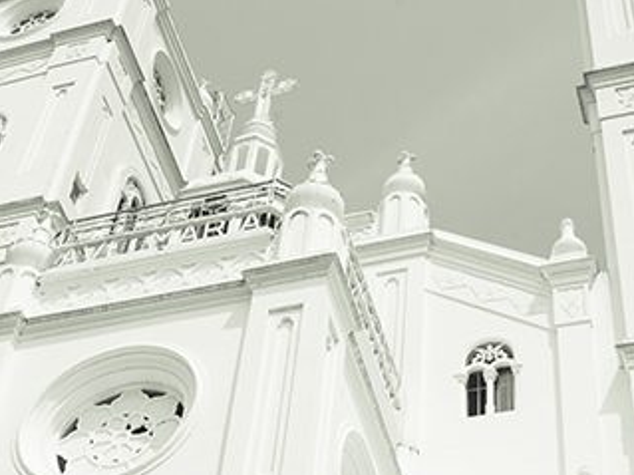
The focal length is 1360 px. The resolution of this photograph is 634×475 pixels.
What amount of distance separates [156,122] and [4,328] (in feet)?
41.1

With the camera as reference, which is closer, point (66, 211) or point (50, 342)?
point (50, 342)

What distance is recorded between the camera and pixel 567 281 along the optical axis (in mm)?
19205

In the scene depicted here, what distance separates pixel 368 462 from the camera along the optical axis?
15396 mm

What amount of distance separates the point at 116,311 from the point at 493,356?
6004 millimetres

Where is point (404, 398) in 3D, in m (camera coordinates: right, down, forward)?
(1.18, 2.21, 18.64)

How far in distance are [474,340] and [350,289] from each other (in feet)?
14.7

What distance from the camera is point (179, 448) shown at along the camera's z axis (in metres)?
13.6

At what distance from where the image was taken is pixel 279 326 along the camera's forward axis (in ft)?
46.9

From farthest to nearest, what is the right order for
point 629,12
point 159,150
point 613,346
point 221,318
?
point 159,150 → point 629,12 → point 613,346 → point 221,318

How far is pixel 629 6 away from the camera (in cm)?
2245

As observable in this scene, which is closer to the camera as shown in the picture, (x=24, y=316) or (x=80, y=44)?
(x=24, y=316)

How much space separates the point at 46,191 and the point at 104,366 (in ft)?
27.5

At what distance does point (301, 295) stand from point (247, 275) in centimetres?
67

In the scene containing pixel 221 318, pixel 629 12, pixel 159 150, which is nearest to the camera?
pixel 221 318

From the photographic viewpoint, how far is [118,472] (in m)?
13.6

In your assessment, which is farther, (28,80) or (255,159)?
(28,80)

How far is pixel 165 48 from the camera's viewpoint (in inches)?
1159

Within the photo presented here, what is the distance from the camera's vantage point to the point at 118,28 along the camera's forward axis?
26412 mm

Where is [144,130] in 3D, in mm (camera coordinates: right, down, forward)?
(-3478, -2148, 27136)

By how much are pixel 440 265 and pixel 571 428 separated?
4071 mm

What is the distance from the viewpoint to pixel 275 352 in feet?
46.1

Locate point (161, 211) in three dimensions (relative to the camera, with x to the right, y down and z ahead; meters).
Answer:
(-2.00, -0.33, 17.39)
